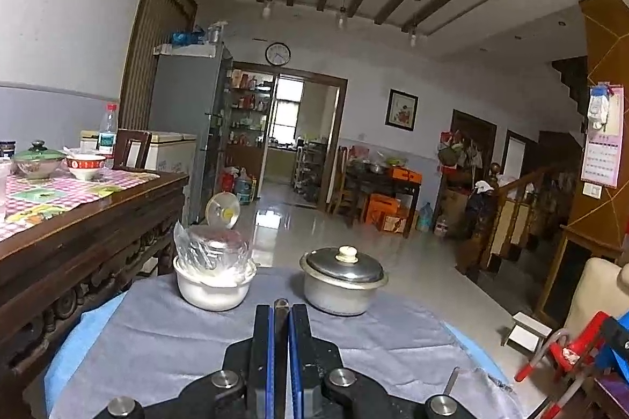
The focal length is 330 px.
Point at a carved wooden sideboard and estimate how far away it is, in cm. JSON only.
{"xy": [7, 285], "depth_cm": 32.3}
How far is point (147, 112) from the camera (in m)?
2.931
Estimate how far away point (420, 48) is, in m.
3.995
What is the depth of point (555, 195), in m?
2.715
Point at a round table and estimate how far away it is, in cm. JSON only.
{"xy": [383, 344], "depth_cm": 64.4}
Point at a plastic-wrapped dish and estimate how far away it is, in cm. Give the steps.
Pixel: (213, 250)
Opposite edges: (177, 254), (250, 257)
Apparent span = √((250 − 177)² + (257 − 254)²) = 73 px
Physical span ≈ 15.3 cm
Depth = focal length × physical span ÷ apparent span = 330 × 15.3 ÷ 73 = 69.2 cm
